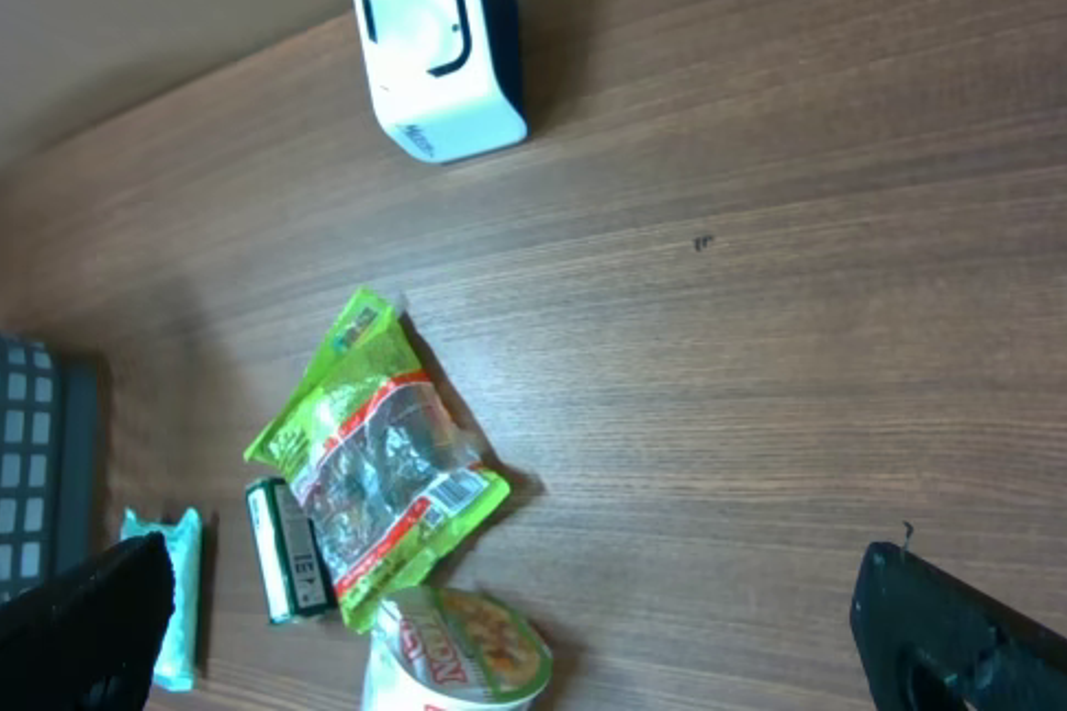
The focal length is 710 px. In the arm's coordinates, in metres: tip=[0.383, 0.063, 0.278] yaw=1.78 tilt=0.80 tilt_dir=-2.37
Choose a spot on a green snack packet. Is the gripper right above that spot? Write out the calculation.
Green snack packet: pixel (374, 457)
Spot straight below the gripper: (799, 503)
Offset right in the picture ≈ -0.239 m
Offset up in the picture ≈ 0.022 m
Picture right, in the arm's axes = (cos(yaw), sin(yaw)) = (cos(1.78), sin(1.78)) = (-0.208, 0.978)
Picture up, in the arm's axes = (-sin(yaw), cos(yaw)) = (-0.978, -0.208)
Move = offset right × picture right + offset up × picture up = -0.239 × (-0.208, 0.978) + 0.022 × (-0.978, -0.208) = (0.028, -0.238) m
Target = tip + move = (0.383, 0.063) + (0.028, -0.238) = (0.411, -0.175) m
Length of the move = √(0.028² + (-0.238)²) = 0.240 m
Lined up (within 0.02 m)? 0.240 ≥ 0.02, so no
